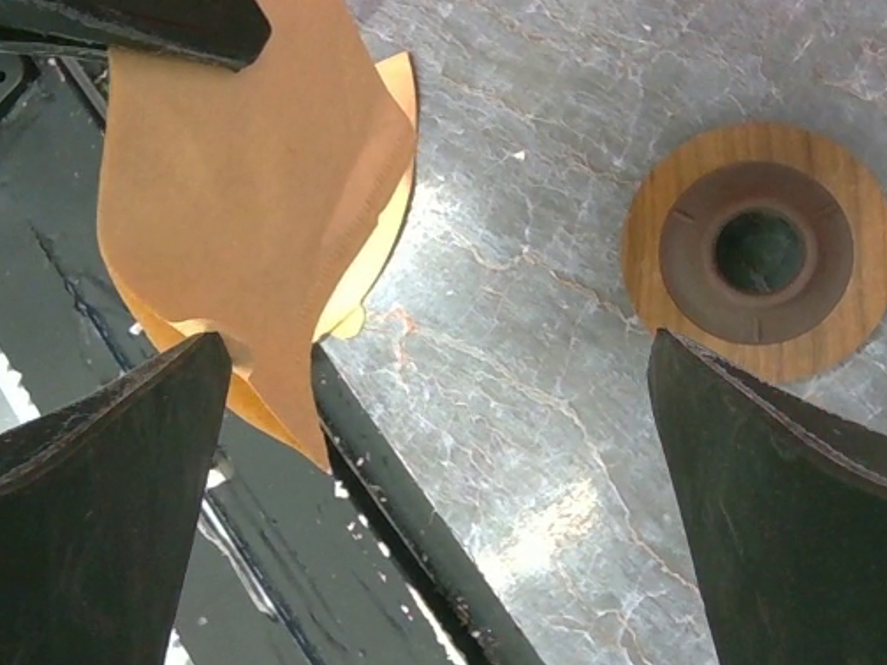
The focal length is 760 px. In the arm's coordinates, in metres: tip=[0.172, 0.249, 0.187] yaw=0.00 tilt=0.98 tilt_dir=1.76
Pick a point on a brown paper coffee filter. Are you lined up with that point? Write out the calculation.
Brown paper coffee filter: at (259, 155)
Where the gripper would land, going straight down: (551, 332)
Offset right in the image ≈ -0.039 m
Offset up in the image ≈ 0.041 m
Image right, in the arm's axes = (cos(yaw), sin(yaw)) = (cos(0.00), sin(0.00)) = (1.000, 0.000)
Image up, in the arm's axes = (-sin(yaw), cos(yaw)) = (0.000, 1.000)
Move = offset right × image right + offset up × image up = -0.039 × (1.000, 0.000) + 0.041 × (0.000, 1.000) = (-0.039, 0.041) m
Goal = tip + move = (0.172, 0.249) + (-0.039, 0.041) = (0.133, 0.290) m
Distance to move = √((-0.039)² + 0.041²) = 0.057 m
Lined up (within 0.02 m)? 0.057 ≥ 0.02, so no
